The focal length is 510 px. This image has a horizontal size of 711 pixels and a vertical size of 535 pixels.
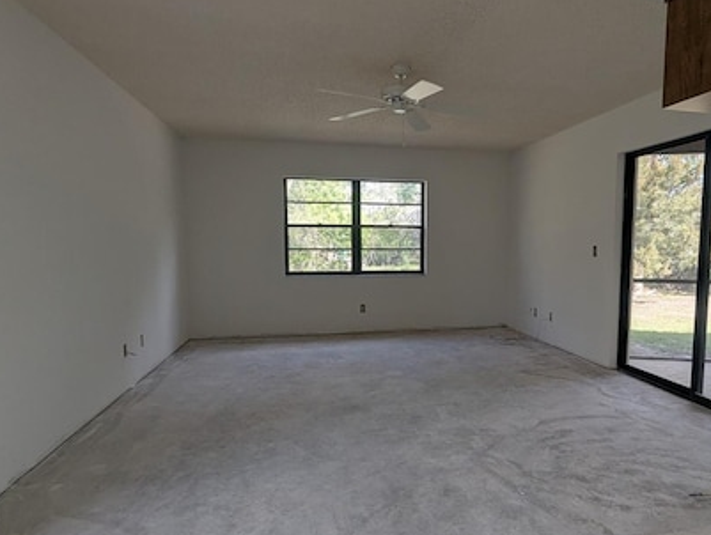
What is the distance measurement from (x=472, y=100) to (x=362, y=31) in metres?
1.71

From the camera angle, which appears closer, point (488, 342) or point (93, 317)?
point (93, 317)

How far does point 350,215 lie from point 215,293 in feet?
6.57

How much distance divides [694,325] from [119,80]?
4916 mm

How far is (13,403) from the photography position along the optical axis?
2850mm

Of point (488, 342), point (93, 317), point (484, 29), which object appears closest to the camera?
point (484, 29)

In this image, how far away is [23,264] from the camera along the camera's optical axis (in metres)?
2.96

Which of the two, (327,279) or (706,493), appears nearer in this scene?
(706,493)

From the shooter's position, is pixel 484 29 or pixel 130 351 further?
pixel 130 351

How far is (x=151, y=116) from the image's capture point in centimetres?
529

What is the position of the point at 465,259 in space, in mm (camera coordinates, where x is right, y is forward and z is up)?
(1589, 7144, 109)

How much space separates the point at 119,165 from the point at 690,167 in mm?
4685

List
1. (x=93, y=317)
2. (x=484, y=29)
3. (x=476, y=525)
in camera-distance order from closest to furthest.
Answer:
(x=476, y=525), (x=484, y=29), (x=93, y=317)

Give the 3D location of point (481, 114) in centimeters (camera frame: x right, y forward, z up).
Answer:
(124, 488, 148)

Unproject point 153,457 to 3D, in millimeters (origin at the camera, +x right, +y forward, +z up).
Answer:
(-1152, 3131, -1113)

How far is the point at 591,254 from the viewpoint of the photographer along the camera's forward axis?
16.6 feet

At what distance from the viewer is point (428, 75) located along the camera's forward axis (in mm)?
3793

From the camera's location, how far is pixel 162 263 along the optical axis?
5526mm

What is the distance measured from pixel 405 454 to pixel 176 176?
4.57 metres

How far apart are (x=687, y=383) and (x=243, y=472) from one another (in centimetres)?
365

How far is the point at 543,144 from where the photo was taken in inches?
241

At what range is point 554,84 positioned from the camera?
13.0 ft

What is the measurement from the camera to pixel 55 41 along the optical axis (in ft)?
11.0
